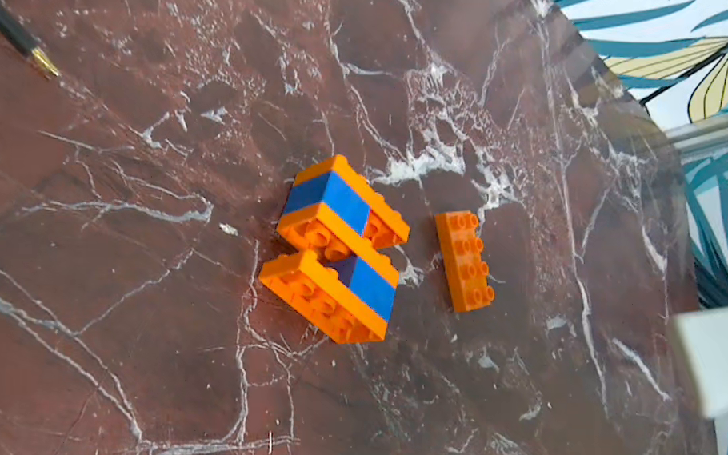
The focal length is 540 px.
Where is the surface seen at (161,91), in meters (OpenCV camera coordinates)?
(-0.098, -0.063, 0.247)

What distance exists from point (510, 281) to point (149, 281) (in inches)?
12.44

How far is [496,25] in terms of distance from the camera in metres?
0.548

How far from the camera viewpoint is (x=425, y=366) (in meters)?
0.363

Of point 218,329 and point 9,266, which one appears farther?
point 218,329

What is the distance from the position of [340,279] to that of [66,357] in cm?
14.0

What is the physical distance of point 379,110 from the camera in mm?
383

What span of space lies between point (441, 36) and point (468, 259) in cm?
17.5

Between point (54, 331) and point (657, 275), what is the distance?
0.683 m

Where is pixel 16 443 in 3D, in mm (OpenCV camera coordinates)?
(-124, 74, 167)

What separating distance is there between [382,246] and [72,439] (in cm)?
19.7

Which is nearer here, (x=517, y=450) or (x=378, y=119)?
(x=378, y=119)

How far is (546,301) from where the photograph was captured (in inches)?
19.91

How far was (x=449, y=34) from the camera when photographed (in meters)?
0.477

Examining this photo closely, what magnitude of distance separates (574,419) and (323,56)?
0.342 meters

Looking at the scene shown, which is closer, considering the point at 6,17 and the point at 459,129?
the point at 6,17

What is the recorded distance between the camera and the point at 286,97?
0.315m

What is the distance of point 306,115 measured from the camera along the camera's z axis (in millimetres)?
325

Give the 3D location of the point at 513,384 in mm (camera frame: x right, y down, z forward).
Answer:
(100, 107, 437)

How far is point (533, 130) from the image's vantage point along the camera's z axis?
1.833 feet

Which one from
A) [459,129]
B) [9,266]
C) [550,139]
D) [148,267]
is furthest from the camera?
[550,139]

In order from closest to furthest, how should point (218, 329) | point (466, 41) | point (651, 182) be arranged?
1. point (218, 329)
2. point (466, 41)
3. point (651, 182)

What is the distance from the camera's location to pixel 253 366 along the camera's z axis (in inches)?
10.18
